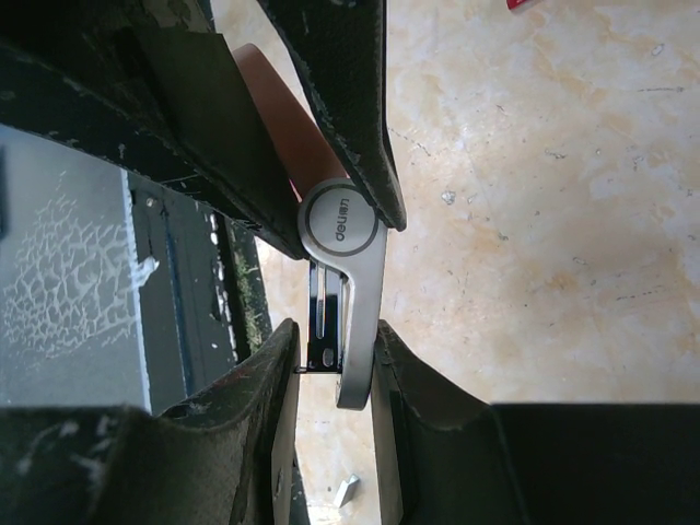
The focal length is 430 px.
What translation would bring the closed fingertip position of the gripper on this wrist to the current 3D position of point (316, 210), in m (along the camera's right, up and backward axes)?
(-0.005, 0.035, 0.034)

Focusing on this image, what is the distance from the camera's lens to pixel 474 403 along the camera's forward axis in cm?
7.7

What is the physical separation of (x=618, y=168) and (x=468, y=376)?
0.458 feet

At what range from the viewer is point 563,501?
30 mm

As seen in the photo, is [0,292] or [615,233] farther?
[0,292]

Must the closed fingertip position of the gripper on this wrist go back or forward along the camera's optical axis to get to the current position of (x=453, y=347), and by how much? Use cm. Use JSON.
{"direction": "forward", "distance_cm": 11.1}

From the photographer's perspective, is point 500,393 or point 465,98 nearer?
point 500,393

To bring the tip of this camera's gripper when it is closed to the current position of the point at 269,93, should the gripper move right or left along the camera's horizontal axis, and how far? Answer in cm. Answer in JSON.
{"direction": "left", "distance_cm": 1.9}

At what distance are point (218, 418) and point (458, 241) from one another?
221 millimetres

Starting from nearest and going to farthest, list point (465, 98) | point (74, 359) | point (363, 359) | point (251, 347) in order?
point (363, 359), point (465, 98), point (251, 347), point (74, 359)

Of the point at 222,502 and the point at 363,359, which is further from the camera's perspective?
the point at 363,359

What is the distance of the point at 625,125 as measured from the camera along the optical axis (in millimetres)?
223

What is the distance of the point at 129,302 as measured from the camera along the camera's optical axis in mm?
436

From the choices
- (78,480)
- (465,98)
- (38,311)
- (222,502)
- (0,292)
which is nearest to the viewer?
(78,480)

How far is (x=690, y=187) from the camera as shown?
0.21m

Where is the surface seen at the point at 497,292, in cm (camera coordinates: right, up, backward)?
(8.6, -1.5, -25.0)

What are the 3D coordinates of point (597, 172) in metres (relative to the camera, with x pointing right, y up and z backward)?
(0.133, 0.050, -0.228)

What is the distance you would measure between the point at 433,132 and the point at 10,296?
62.2 centimetres

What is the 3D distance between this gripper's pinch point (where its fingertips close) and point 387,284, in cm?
14.3

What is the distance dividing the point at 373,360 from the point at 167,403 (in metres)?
0.33

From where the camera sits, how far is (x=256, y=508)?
2.73 inches

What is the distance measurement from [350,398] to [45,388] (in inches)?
21.56

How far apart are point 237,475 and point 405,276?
23.4 cm

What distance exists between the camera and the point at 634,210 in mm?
217

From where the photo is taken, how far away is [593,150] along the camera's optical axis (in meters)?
0.23

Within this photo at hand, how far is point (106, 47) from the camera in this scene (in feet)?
0.20

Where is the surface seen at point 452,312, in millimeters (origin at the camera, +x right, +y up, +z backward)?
(63, -28, -263)
